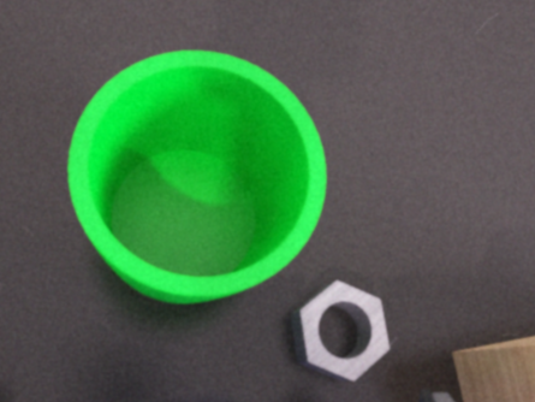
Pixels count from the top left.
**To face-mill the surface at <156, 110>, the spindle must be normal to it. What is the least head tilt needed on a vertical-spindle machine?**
86°

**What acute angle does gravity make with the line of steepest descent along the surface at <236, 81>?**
3°

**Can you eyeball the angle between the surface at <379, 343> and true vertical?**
90°

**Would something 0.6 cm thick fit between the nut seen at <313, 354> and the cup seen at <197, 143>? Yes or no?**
yes

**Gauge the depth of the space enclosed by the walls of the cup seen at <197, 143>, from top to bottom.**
4.0 cm

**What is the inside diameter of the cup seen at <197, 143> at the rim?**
4.0 cm

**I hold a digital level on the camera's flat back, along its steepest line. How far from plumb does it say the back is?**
71°

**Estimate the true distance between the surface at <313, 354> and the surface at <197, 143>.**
5.5 cm

